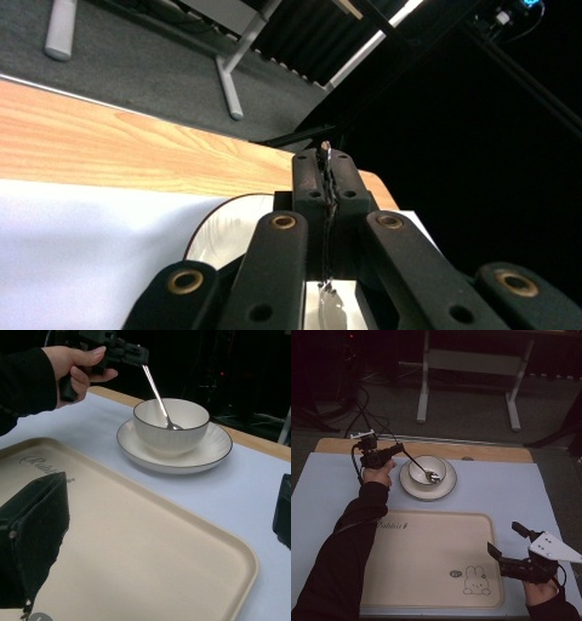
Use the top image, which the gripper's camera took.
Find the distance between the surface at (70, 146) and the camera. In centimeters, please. Roughly 21.4 centimeters
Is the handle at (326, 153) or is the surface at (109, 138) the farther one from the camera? The surface at (109, 138)
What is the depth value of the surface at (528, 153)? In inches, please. Roughly 38.6 inches
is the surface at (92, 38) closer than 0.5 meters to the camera No
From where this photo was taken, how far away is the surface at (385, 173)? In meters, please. Roughly 1.329 meters
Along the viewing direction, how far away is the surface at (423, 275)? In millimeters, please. Roughly 55 millimeters
